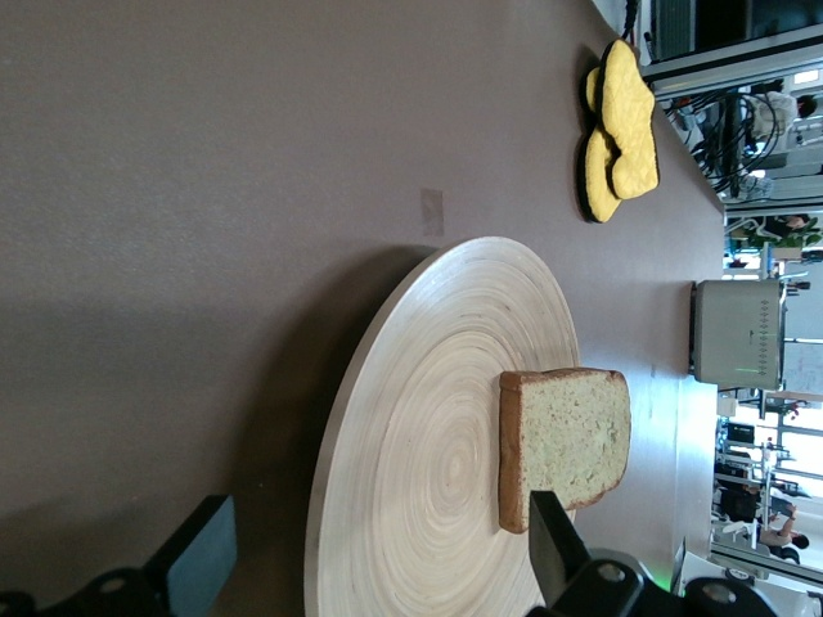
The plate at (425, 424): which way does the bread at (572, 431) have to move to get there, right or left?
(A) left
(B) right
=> (A)
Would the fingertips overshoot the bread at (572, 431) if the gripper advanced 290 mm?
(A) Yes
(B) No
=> (A)
